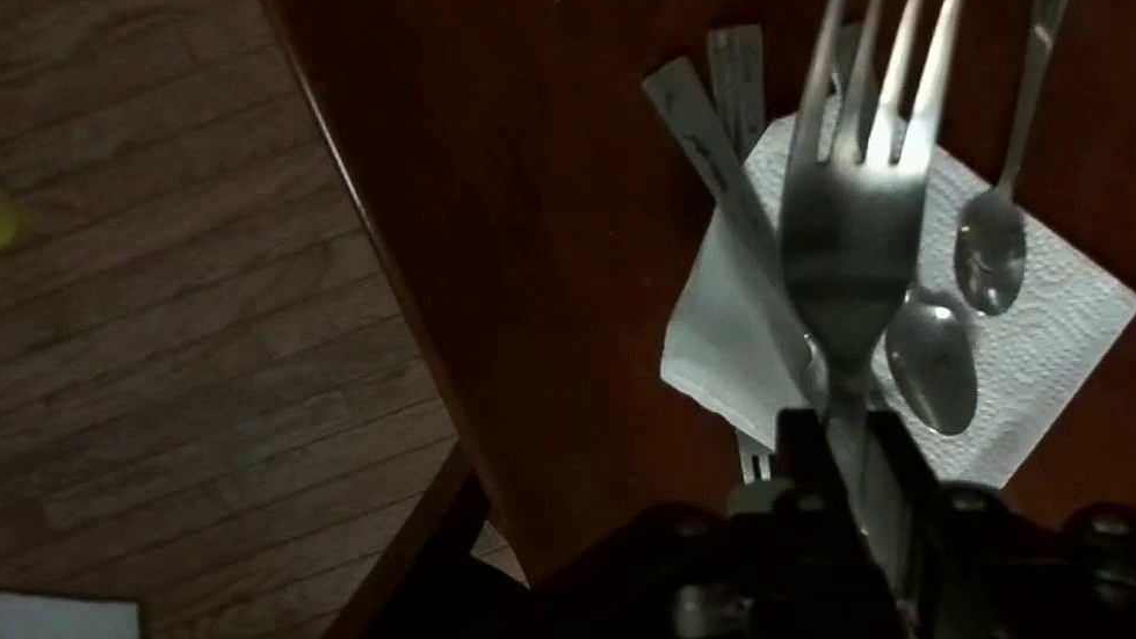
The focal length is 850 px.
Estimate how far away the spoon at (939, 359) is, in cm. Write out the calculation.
Real size ≈ 3.1 cm
Edges: (891, 370), (970, 353)
Apparent size = √((970 − 891)² + (370 − 353)²) = 81 px
Distance = focal length × real size / apparent size = 850 × 3.1 / 81 = 32.5 cm
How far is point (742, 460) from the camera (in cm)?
34.6
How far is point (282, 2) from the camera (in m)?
0.30
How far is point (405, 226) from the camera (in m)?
0.32
